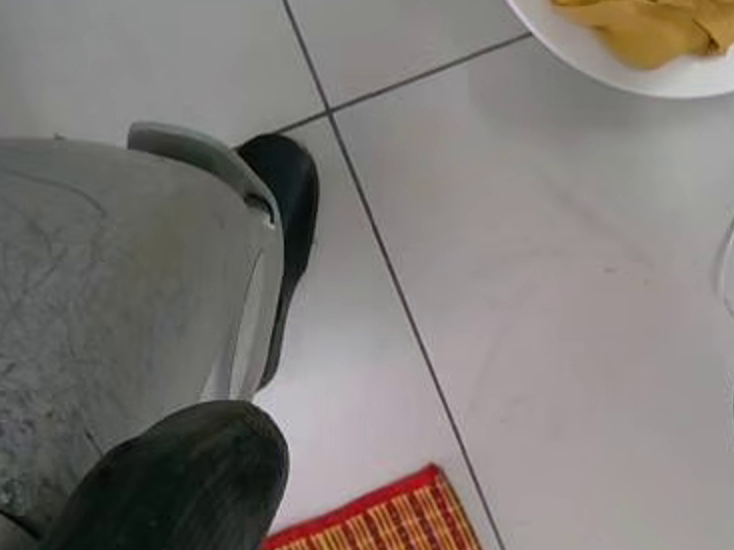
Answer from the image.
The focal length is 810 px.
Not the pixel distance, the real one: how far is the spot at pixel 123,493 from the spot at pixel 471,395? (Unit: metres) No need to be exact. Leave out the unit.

0.58

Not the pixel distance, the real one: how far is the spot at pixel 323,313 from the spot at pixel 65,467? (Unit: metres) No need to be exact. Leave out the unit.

0.53

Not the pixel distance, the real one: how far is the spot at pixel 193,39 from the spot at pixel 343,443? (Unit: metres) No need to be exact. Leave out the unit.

0.32

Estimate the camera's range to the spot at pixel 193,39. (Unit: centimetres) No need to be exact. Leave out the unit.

59

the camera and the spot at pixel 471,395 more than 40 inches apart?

No.

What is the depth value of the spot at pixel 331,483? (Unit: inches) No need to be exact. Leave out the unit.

25

